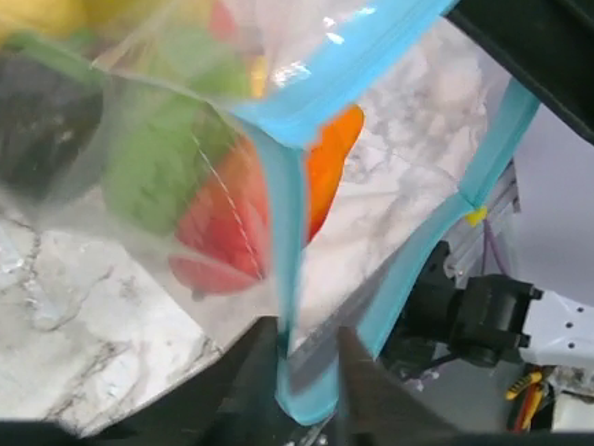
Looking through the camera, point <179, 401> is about 87 mm away.
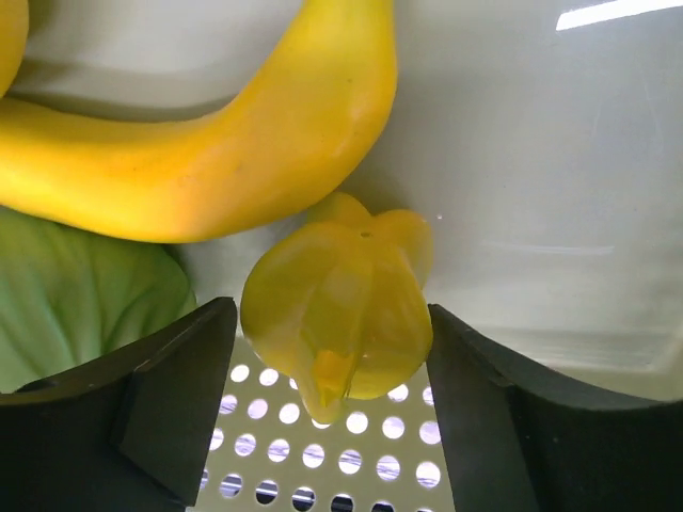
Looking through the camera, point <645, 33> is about 92 mm away.
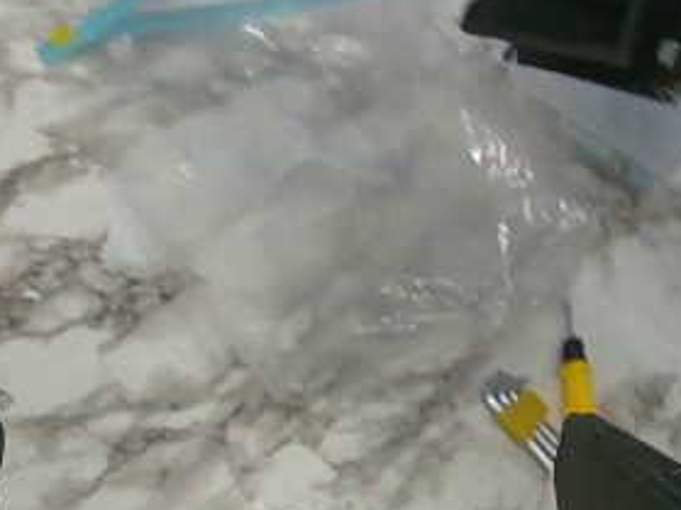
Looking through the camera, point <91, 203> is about 512 mm away.
